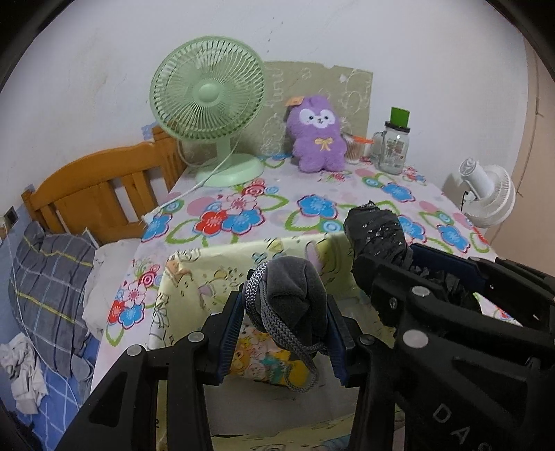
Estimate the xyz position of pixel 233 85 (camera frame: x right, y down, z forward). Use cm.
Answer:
(-7.9, -26.9, 28.8)

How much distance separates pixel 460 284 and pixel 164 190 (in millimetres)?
739

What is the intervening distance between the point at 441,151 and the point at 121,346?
103.7cm

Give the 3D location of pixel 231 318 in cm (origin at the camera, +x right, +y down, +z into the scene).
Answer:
(-2.2, 3.5, 9.2)

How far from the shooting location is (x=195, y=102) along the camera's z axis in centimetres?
28.6

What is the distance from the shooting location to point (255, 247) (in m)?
0.169

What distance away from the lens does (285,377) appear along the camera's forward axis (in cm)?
14.4

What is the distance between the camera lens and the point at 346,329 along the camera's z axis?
8.0 cm

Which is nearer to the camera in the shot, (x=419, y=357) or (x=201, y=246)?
(x=419, y=357)

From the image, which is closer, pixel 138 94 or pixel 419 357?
pixel 419 357

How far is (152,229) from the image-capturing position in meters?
0.347

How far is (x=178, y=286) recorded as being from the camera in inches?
6.10

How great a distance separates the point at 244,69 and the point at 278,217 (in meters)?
0.277

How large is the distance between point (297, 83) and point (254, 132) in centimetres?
19.0

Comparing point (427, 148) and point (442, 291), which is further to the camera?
point (427, 148)

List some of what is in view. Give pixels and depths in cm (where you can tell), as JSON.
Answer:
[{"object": "pale yellow fabric storage box", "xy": [194, 277], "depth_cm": 17.7}, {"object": "white fan", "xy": [489, 197]}, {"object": "grey rolled sock", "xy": [295, 298], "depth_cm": 8.9}]

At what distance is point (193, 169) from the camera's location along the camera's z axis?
0.534 meters

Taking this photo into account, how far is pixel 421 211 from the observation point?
38.0cm
